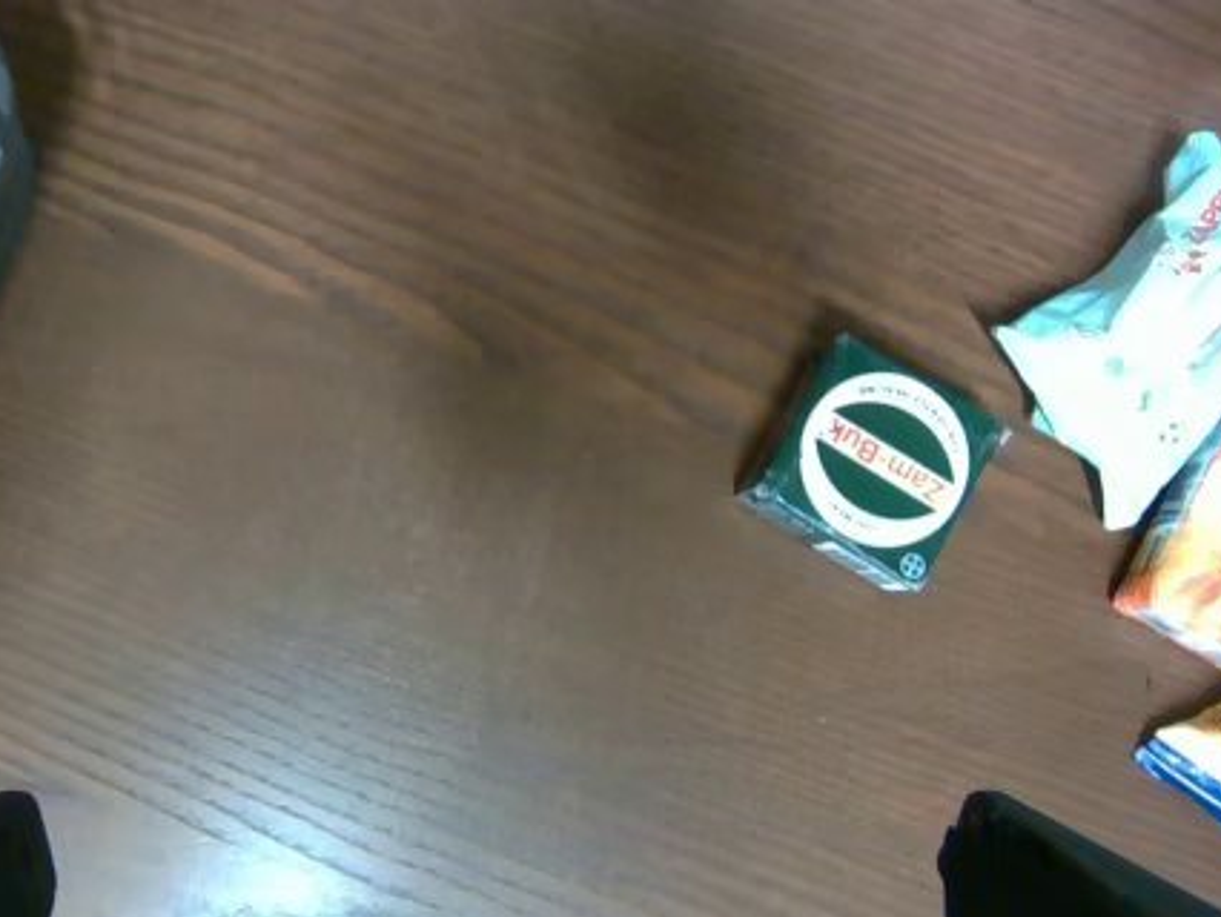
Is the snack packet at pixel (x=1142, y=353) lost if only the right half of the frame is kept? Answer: no
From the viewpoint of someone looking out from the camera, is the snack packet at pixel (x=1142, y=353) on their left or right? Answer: right
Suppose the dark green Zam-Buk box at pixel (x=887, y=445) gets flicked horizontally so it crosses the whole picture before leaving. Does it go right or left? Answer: left
